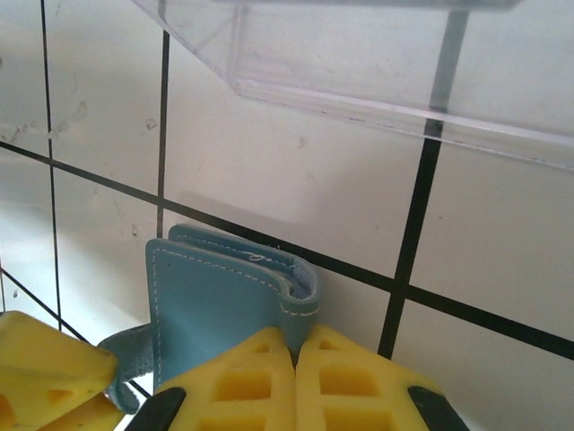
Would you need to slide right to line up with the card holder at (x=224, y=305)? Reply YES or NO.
NO
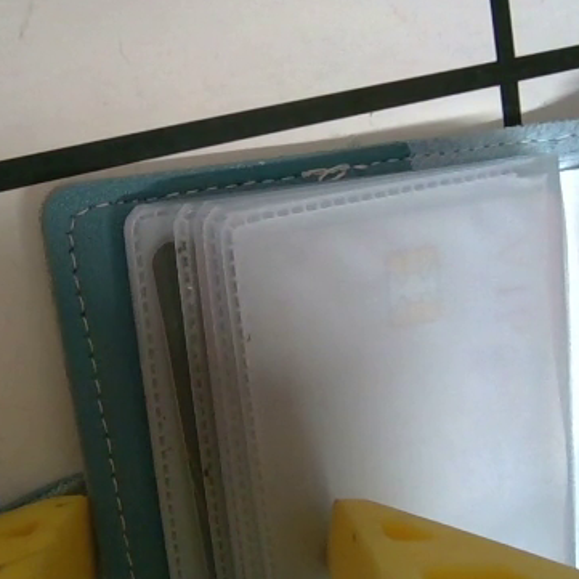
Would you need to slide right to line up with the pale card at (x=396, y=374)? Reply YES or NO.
YES
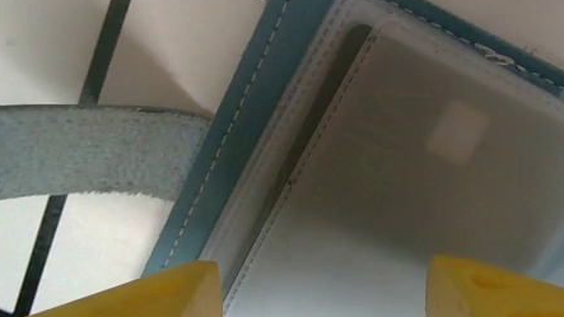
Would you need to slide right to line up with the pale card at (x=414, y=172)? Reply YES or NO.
YES
